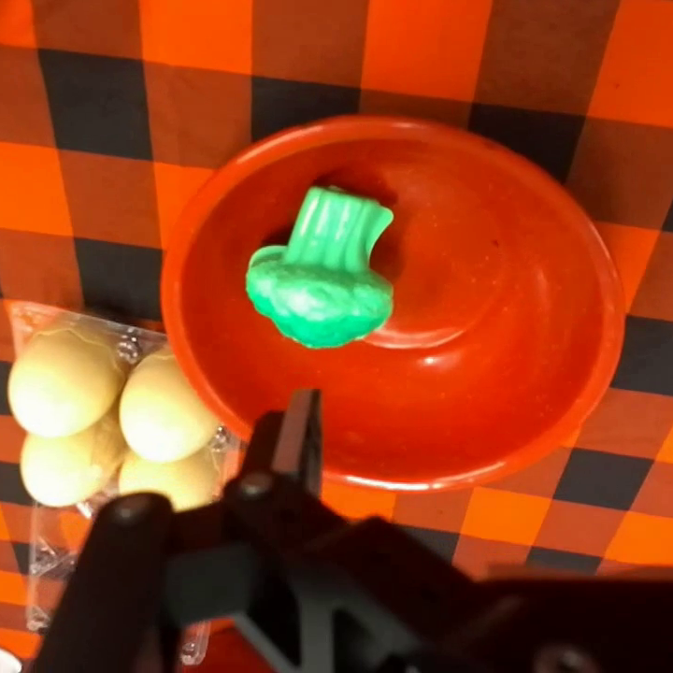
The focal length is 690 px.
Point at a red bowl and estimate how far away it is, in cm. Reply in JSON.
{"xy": [526, 412], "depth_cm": 26.9}
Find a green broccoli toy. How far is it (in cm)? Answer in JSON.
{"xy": [321, 281], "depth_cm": 24.2}
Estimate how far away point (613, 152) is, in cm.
24.8
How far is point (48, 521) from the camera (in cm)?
38.1
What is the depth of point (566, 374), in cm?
25.5
